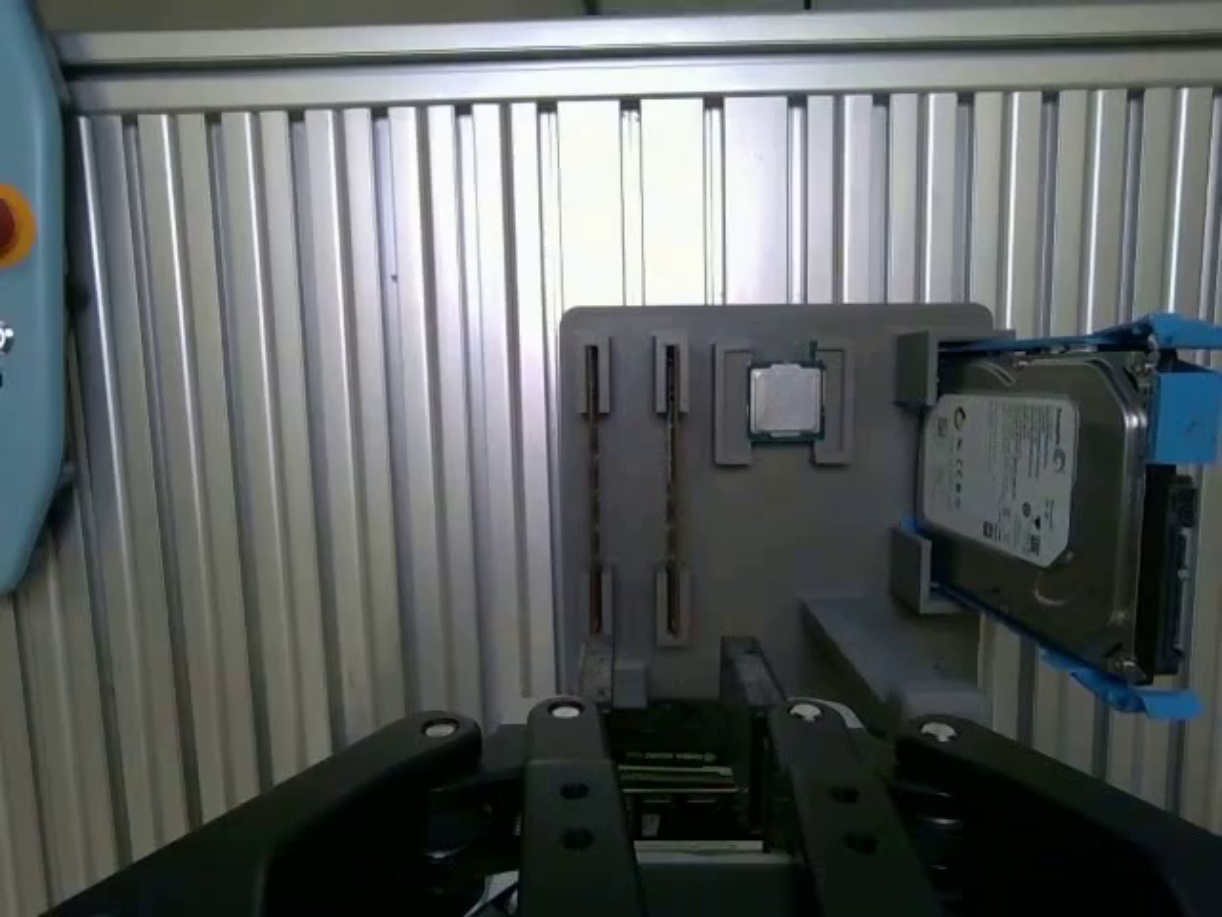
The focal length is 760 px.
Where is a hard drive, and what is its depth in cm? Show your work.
Pixel: (1058, 533)
Edges: (1052, 645), (1061, 351)
Span in pixels = sqrt((1061 - 1052)^2 + (645 - 351)^2) = 294 px
Physical span: about 10.0 cm
Distance from the camera = focal length * physical span / span in pixels = 760 * 10.0 / 294 = 25.9 cm
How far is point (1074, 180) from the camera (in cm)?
35.3
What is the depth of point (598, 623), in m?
0.357
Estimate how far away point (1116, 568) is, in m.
0.224
